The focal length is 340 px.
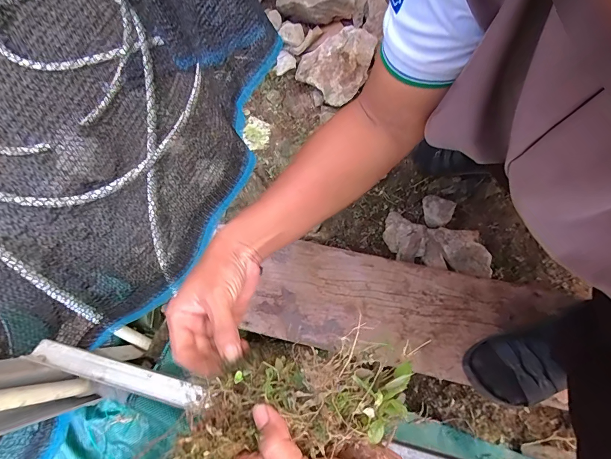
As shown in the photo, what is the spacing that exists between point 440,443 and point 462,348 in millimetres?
169

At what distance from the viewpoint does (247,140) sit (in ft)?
2.438

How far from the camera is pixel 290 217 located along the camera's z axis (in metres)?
0.335

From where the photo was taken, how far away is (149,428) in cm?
55.8

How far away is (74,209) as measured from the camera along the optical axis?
393mm

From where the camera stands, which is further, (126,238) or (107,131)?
(126,238)

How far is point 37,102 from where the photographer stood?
1.125 ft

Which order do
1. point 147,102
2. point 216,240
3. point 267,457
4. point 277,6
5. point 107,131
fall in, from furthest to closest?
point 277,6 > point 147,102 > point 107,131 > point 216,240 > point 267,457

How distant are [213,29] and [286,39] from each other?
19.8 cm

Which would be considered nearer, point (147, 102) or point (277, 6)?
point (147, 102)

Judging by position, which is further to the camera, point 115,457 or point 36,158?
point 115,457

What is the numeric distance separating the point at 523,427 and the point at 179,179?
680 mm

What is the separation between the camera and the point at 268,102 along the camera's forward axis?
0.773 meters

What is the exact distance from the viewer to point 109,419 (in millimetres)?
594

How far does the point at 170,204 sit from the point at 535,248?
63.4cm

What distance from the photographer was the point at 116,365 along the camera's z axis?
1.339ft

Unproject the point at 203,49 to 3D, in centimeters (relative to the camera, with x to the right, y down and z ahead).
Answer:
(-18.5, -32.5, 60.8)

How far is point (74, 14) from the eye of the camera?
1.181ft

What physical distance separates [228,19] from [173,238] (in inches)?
16.58

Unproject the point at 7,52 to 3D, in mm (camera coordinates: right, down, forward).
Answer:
(-280, -166, 315)

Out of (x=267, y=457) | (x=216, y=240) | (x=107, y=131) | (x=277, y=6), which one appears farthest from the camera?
(x=277, y=6)

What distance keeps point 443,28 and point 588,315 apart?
432 millimetres

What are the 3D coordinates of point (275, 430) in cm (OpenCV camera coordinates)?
(-1.8, 12.2, 20.5)
